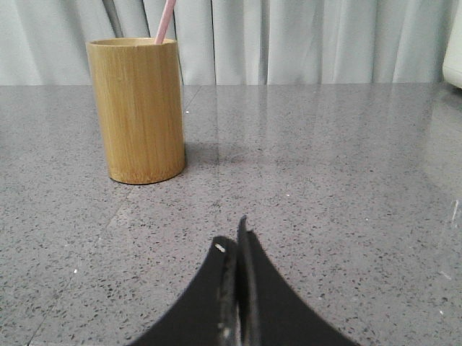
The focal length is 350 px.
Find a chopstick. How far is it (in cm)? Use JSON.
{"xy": [164, 21], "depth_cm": 30.6}
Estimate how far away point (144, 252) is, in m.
0.26
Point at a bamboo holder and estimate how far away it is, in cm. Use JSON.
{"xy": [141, 108], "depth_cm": 32.1}
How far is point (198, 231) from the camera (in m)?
0.28
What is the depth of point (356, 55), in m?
0.71
